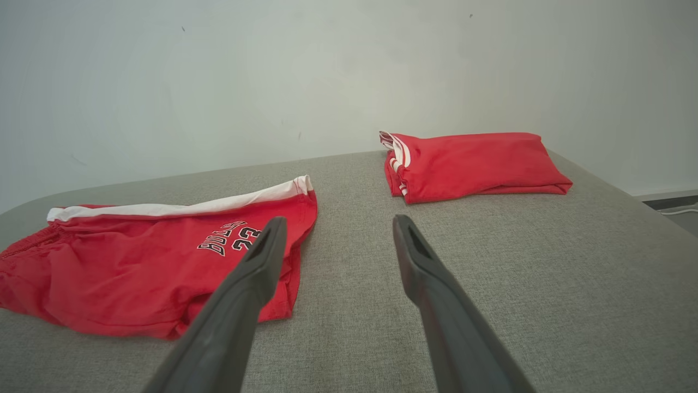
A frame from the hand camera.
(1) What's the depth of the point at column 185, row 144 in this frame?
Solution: Roughly 59cm.
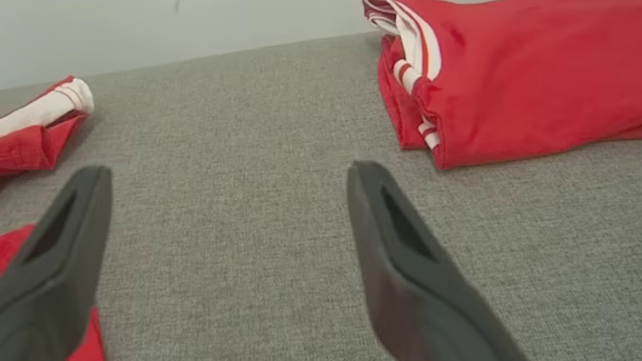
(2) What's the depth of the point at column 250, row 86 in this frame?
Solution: Roughly 38cm.
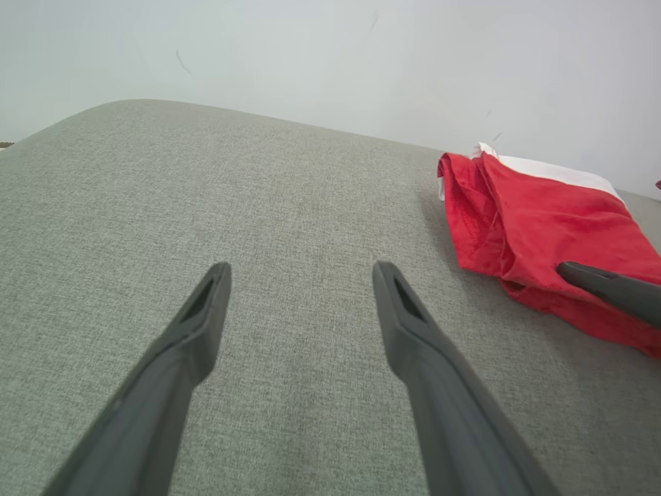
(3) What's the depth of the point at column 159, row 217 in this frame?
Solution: Roughly 23cm.
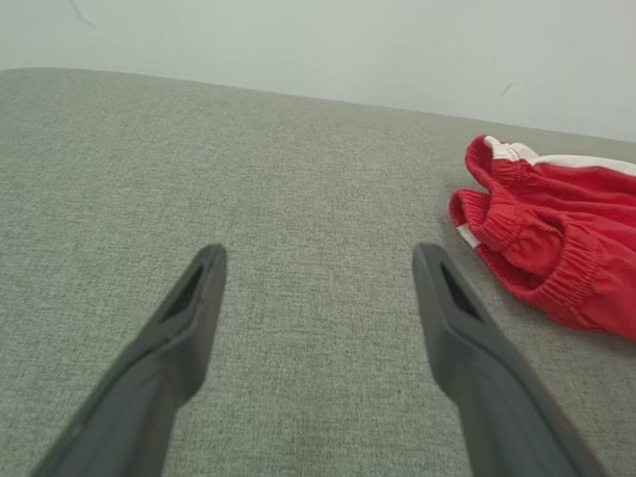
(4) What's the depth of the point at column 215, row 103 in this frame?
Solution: Roughly 38cm.
